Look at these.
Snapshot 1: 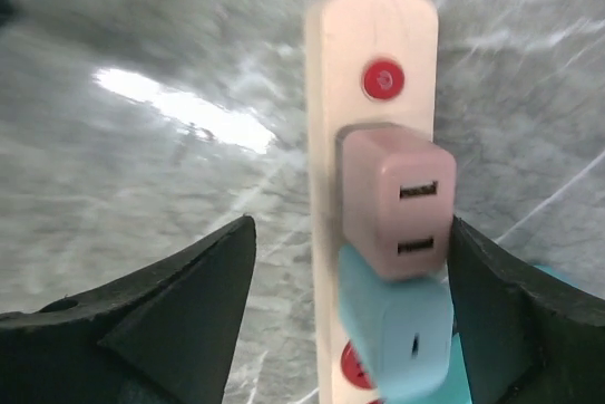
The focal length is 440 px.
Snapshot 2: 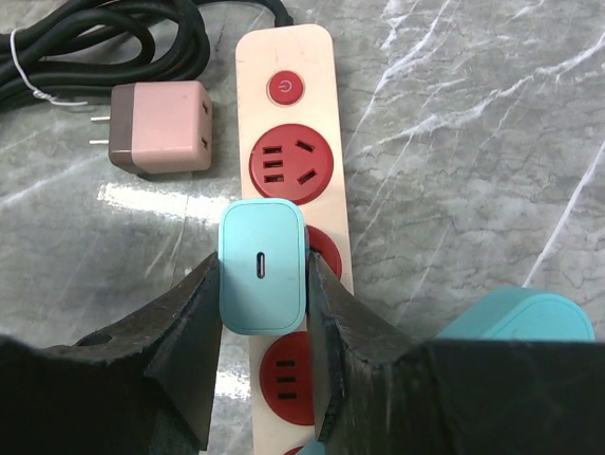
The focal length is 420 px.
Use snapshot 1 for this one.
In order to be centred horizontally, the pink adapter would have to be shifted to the left.
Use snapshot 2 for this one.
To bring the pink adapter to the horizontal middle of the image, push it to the right.
